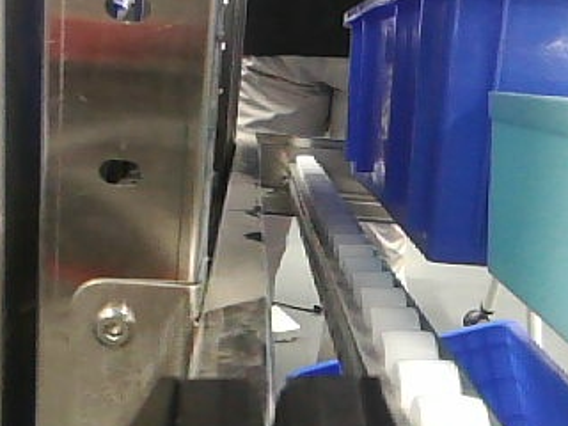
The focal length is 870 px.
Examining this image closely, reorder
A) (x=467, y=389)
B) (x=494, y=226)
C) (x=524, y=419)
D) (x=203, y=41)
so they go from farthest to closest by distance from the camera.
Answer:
(x=524, y=419)
(x=494, y=226)
(x=467, y=389)
(x=203, y=41)

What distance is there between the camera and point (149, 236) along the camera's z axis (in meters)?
0.272

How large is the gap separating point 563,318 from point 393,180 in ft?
0.900

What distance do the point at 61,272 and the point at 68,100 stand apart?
54 mm

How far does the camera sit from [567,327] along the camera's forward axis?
0.398m

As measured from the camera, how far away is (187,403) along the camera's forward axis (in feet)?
0.341

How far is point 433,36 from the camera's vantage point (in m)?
0.541

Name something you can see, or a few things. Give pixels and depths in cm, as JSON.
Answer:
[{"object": "steel upright post", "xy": [7, 153], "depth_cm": 25.4}]

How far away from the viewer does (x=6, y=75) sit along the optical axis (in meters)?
0.247

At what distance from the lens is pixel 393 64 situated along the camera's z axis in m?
0.652

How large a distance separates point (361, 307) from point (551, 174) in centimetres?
11.4

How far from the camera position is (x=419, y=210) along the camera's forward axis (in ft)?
1.885

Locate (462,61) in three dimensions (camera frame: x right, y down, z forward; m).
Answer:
(0.105, -0.090, 0.522)

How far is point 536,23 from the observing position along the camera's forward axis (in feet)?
1.675

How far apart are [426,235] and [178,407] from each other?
0.459m

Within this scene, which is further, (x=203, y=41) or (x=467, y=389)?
(x=467, y=389)

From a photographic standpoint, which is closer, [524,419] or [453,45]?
[453,45]

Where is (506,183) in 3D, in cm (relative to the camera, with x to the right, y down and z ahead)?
(12.5, -1.7, 49.8)
